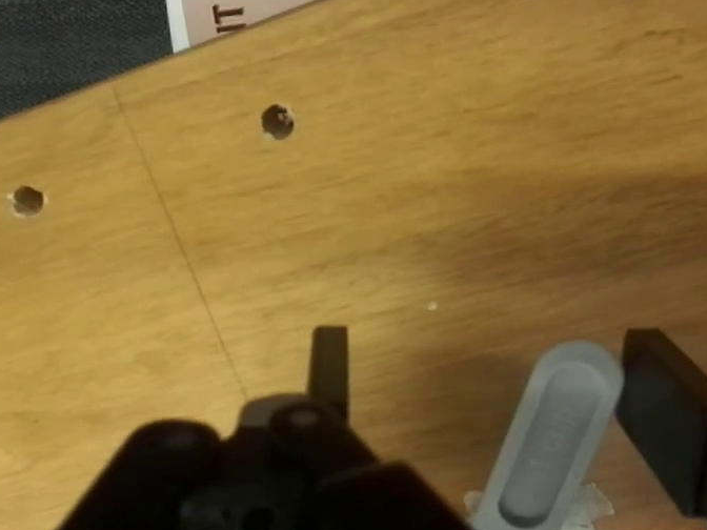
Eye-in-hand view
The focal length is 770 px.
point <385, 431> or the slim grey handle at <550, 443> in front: The slim grey handle at <550, 443>.
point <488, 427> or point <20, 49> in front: Point <488, 427>.
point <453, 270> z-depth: 9 inches.
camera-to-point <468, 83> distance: 8 inches.
